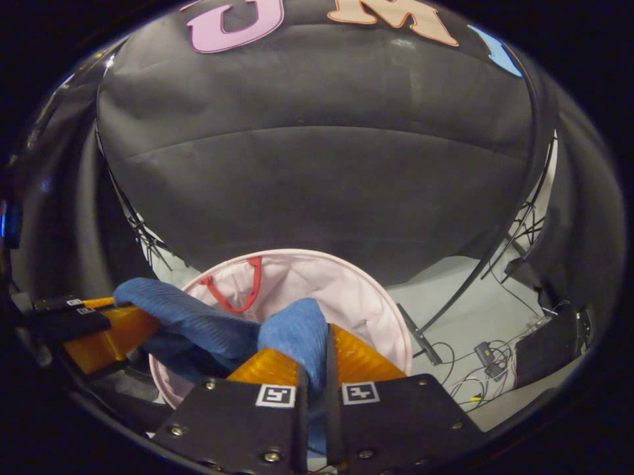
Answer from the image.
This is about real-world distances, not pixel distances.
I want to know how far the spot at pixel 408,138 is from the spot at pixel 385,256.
432 mm
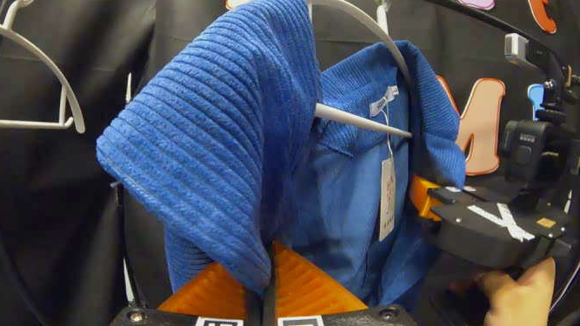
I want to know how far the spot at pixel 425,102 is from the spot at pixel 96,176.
684 mm
